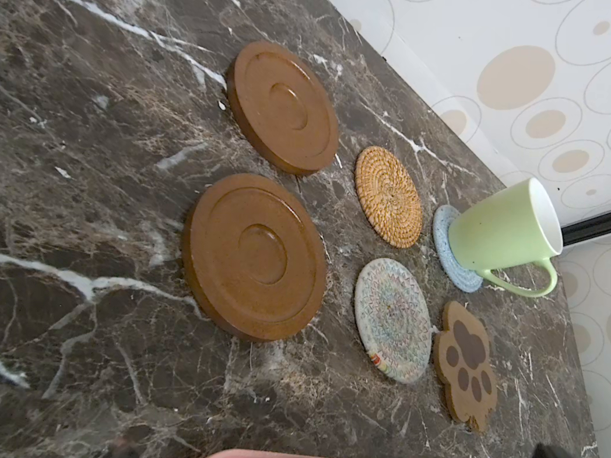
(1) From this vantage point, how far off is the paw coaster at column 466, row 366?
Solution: 39.9 centimeters
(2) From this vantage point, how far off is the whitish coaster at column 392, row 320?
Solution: 34.5 centimeters
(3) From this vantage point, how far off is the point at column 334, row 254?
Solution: 32.9 centimeters
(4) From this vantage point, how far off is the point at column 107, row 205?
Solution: 22.5 centimeters
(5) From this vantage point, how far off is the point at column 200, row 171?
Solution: 27.0 centimeters
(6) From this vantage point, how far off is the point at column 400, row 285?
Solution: 36.7 centimeters
